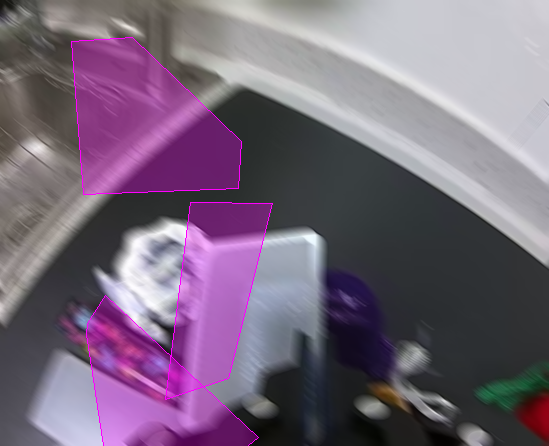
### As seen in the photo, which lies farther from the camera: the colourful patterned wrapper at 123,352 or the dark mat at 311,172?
The dark mat.

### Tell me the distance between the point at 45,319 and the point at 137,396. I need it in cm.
8.3 cm.

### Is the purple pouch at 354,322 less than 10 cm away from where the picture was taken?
Nope.

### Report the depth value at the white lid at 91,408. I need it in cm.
13.6 cm.

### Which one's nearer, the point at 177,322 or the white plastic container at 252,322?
The white plastic container at 252,322.

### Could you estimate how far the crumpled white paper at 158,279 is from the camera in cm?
15.7 cm.

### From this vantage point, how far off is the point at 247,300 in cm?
16.0 cm.

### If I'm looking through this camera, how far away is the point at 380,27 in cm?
27.4 cm.

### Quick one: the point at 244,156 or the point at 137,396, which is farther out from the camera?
The point at 244,156.

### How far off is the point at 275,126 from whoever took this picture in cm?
30.3 cm.

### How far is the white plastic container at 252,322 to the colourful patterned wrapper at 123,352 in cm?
7.0 cm.

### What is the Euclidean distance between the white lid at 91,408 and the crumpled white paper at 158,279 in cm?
8.2 cm.

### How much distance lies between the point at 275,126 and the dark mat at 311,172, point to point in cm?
6.4 cm.

